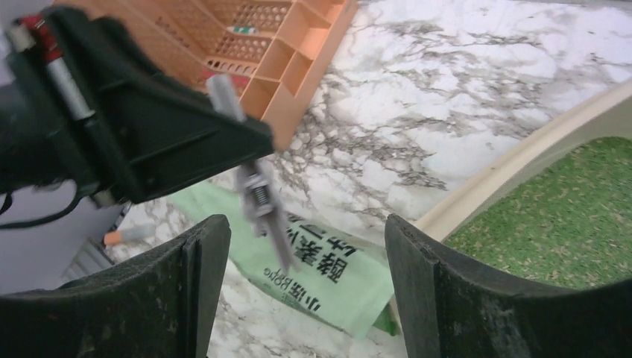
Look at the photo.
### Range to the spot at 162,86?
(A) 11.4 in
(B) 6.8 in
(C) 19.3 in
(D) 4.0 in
(B) 6.8 in

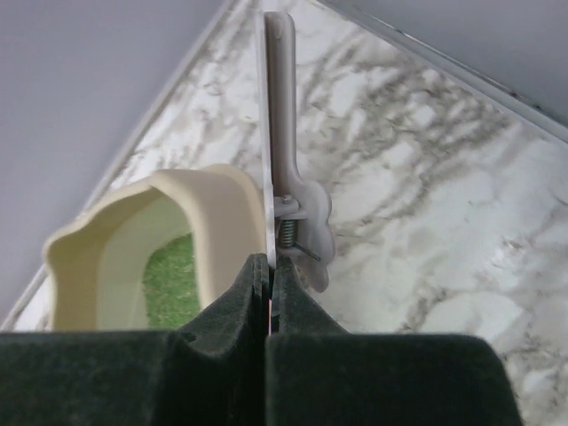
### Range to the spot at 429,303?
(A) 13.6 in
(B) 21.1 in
(A) 13.6 in

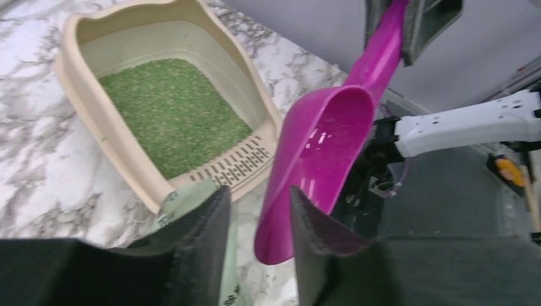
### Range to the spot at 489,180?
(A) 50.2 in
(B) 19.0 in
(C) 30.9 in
(C) 30.9 in

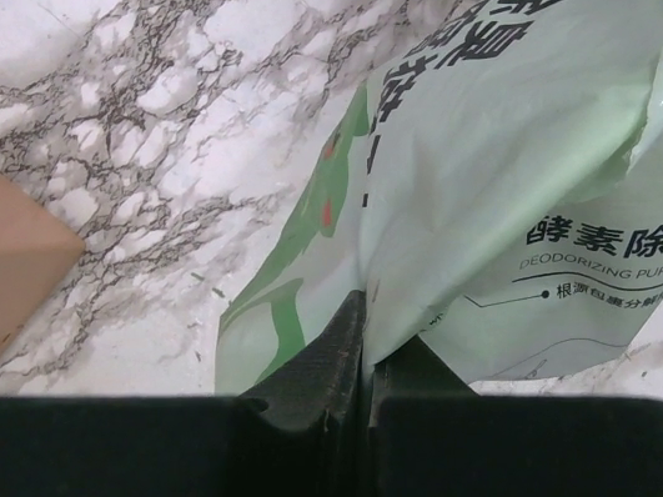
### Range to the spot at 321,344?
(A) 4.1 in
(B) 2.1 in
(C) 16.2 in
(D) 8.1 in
(A) 4.1 in

